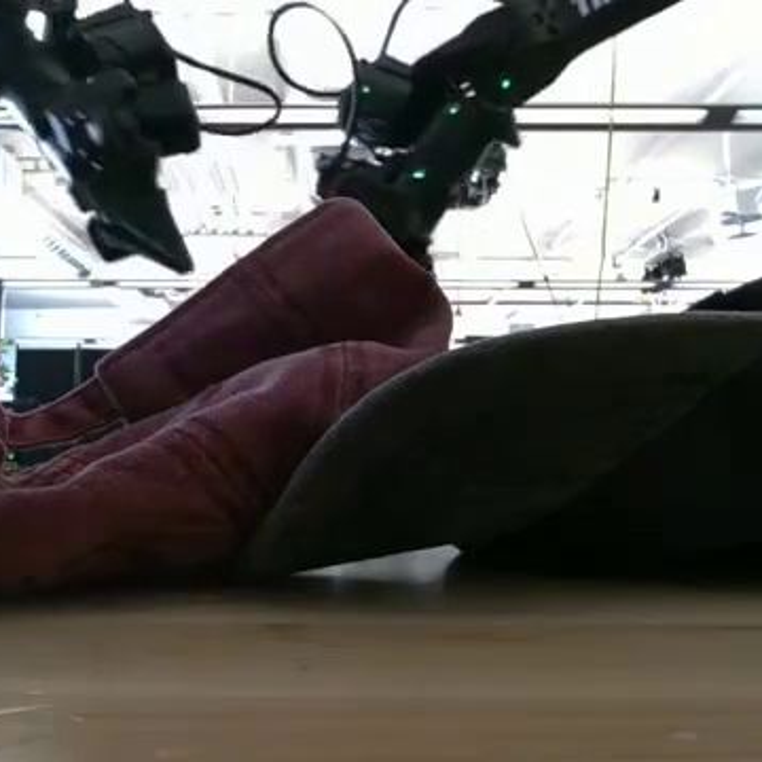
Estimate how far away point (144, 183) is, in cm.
48.0
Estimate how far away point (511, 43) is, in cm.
53.6
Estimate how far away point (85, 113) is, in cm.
44.6
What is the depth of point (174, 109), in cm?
50.3
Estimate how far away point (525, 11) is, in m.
0.532
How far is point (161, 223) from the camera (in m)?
0.476
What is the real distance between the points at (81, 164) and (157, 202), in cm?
6.6
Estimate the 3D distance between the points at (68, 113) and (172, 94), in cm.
11.2
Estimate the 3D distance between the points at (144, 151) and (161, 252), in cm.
7.0
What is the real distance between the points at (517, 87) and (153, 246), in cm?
32.0
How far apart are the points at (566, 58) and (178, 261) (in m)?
0.347
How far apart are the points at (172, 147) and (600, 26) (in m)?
0.341
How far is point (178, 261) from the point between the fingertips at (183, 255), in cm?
1.0
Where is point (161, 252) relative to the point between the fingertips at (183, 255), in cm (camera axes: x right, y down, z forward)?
-1.7, -0.3, 1.0
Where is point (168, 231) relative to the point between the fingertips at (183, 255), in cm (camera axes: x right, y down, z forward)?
-0.7, -1.4, -1.4
